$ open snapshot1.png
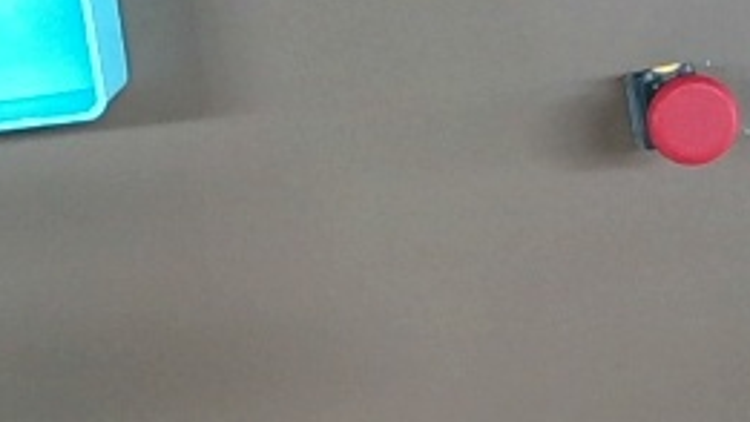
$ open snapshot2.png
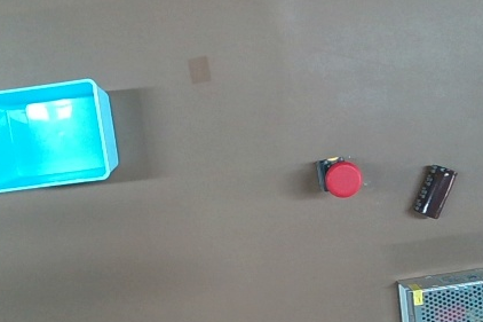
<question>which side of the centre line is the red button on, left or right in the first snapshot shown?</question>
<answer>Right</answer>
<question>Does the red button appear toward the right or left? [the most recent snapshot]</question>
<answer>Right</answer>
